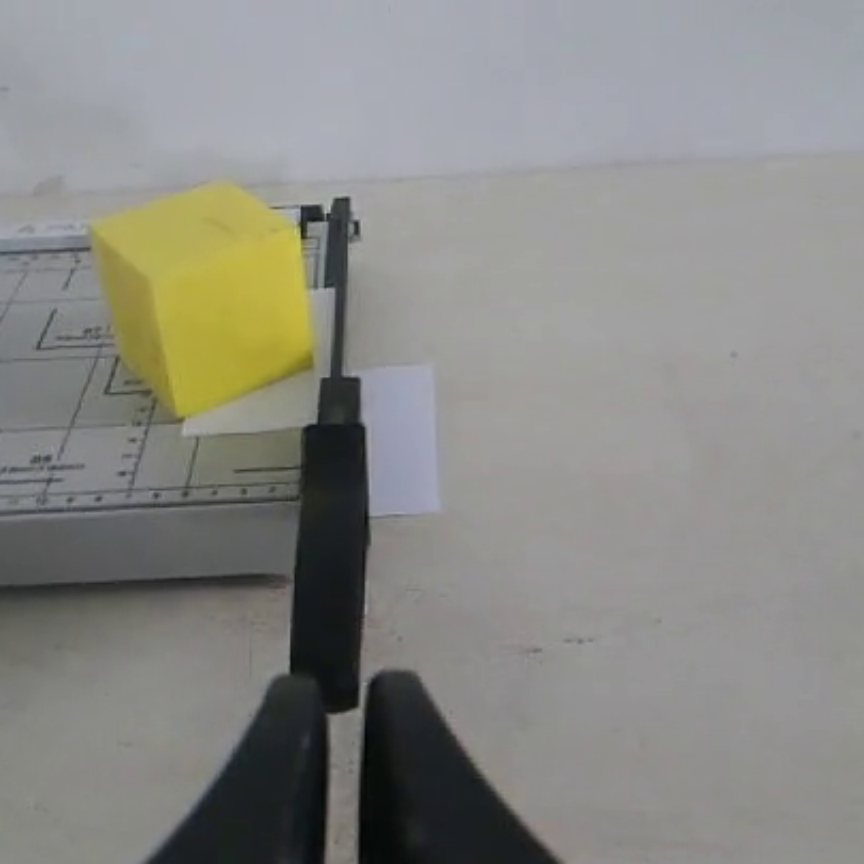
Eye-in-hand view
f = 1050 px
(1) Could you tell me the width of the yellow cube?
[1] 16.9 cm [2] 7.8 cm
Solution: 2
(2) What's the camera depth reading for the yellow cube?
[1] 73.6 cm [2] 37.4 cm [3] 284.7 cm [4] 144.7 cm
Solution: 2
